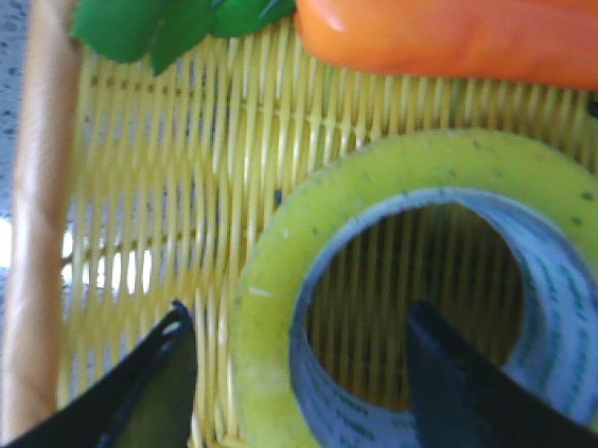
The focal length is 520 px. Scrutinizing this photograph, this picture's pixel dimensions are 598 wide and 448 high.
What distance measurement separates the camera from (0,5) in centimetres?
19.1

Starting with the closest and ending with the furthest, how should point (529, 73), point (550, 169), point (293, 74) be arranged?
1. point (550, 169)
2. point (529, 73)
3. point (293, 74)

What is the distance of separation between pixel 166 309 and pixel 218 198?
41mm

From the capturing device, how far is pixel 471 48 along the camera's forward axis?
0.15m

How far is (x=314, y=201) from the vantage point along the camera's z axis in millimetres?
133

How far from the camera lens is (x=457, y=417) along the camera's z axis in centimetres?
8.2

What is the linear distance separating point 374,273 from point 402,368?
0.03 meters

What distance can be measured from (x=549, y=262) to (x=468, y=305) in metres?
0.04

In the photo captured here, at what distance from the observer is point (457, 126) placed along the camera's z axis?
0.18m

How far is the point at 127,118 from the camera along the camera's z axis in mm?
146

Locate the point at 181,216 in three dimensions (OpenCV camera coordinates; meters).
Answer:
(-0.038, -0.002, 0.169)

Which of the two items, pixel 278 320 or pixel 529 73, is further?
pixel 529 73

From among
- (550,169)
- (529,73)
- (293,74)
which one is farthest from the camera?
(293,74)

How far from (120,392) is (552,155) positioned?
113 millimetres

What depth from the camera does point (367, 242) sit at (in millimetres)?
184

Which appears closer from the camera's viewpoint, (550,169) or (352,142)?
(550,169)

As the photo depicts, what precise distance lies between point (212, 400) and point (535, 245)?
0.12 meters

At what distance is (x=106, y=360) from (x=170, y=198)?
51 millimetres

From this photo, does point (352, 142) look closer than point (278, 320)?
No

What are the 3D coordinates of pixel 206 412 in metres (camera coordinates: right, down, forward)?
(-0.032, 0.065, 0.183)

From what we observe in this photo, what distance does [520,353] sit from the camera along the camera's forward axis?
17.4 cm

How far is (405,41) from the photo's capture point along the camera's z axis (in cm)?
14.7

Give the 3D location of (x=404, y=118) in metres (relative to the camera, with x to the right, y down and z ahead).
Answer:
(0.037, -0.037, 0.182)
